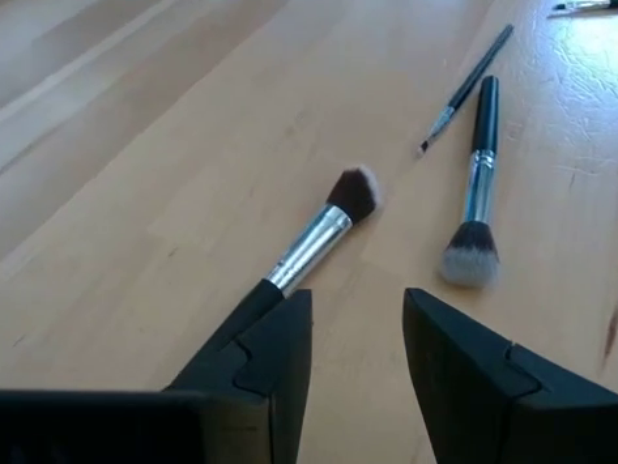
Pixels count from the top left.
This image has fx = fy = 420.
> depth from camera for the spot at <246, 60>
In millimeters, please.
270 mm
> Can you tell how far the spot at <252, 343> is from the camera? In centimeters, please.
7.3 cm
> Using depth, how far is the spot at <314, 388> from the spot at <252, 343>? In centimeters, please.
8.2 cm
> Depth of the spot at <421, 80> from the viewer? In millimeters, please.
251 mm
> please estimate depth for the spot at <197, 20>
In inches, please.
12.0 in
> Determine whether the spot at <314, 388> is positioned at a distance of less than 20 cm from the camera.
yep
